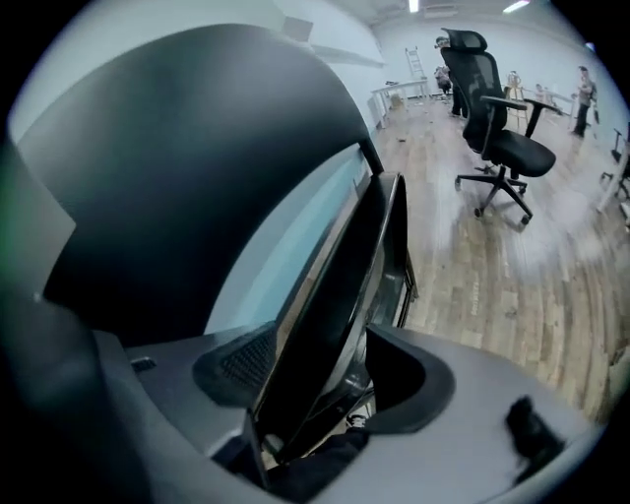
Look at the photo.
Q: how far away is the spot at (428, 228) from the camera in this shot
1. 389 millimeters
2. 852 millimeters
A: 2.
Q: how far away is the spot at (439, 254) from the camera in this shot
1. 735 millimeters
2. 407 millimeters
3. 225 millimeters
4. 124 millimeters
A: 1.
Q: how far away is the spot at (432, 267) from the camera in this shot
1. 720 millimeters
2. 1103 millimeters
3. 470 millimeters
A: 1.
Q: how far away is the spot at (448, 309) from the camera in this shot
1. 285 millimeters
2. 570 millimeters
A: 2.
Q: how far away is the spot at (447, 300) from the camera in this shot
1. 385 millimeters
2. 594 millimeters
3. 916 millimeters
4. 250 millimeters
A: 2.
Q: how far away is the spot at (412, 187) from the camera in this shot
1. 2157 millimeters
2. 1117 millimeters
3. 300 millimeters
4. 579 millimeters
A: 2.
